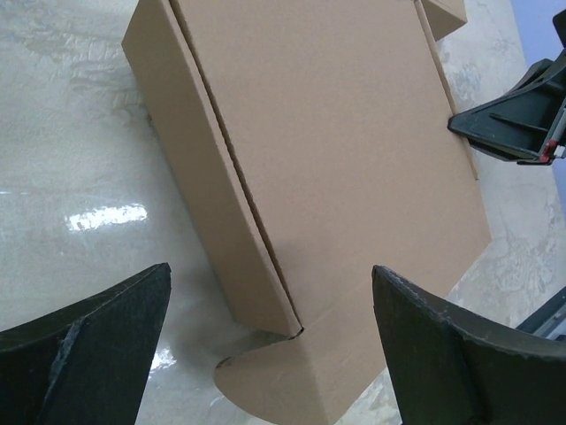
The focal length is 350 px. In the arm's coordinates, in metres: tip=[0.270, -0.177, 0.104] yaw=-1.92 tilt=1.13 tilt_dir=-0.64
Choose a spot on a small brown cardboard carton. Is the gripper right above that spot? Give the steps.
Small brown cardboard carton: at (299, 112)
Spot straight below the gripper: (197, 277)
Gap right in the picture: about 0.028 m
Gap up in the picture: about 0.091 m
Picture right, in the arm's axes = (cos(yaw), sin(yaw)) = (cos(-1.92), sin(-1.92)) = (-0.342, -0.940)
Picture up, in the arm's axes = (-sin(yaw), cos(yaw)) = (0.940, -0.342)
Move = gap right * picture right + gap up * picture up = 0.028 * (-0.342, -0.940) + 0.091 * (0.940, -0.342) = (0.076, -0.057) m
Goal = tip + move = (0.270, -0.177) + (0.076, -0.057) = (0.346, -0.234) m
Distance to move = sqrt(0.076^2 + (-0.057)^2) = 0.095 m
Lined up (within 0.02 m)? 0.095 >= 0.02, so no
